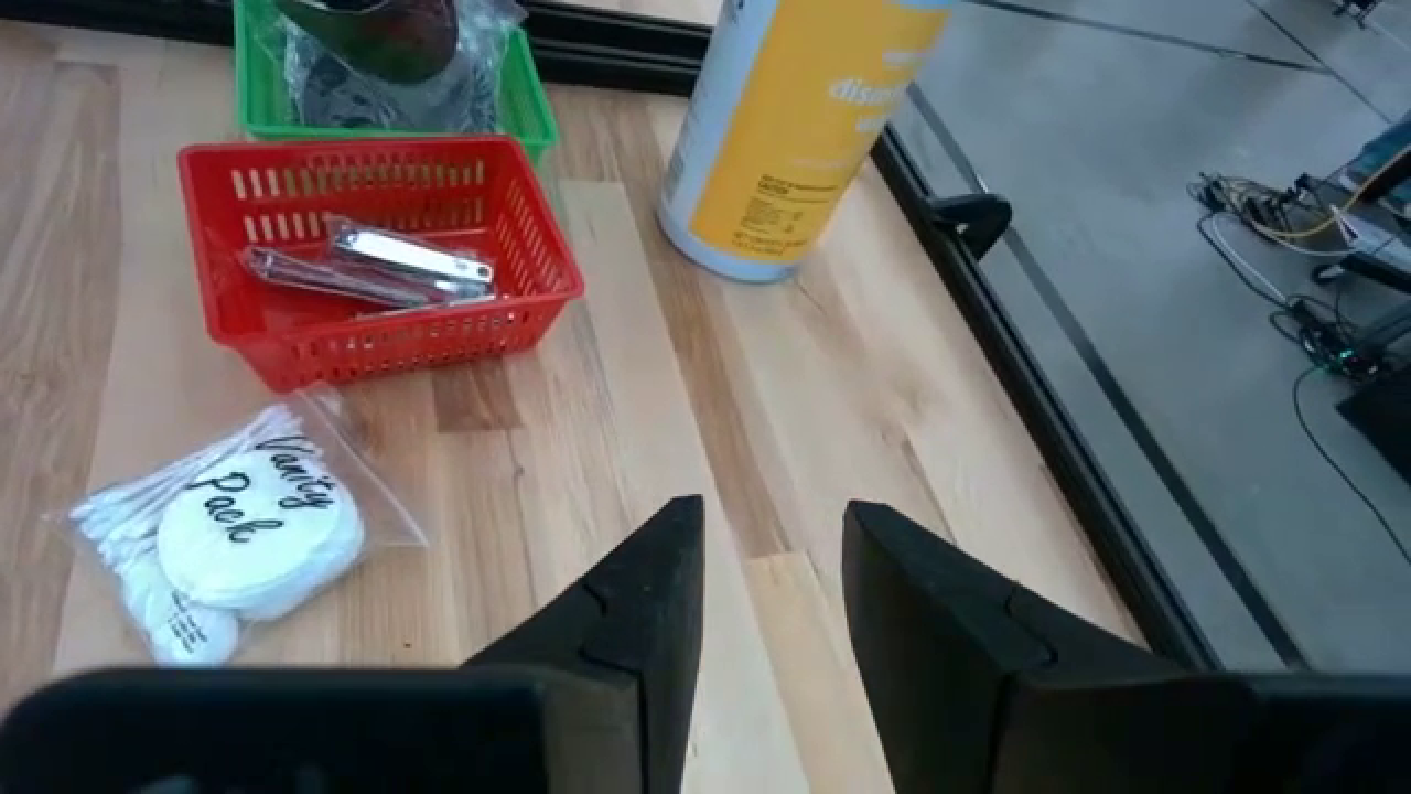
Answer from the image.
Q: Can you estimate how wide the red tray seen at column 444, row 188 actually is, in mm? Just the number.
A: 152
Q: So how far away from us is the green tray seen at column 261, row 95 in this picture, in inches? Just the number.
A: 14.1
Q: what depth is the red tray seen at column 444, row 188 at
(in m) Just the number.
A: 0.386
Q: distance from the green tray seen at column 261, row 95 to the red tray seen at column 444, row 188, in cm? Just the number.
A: 9.6
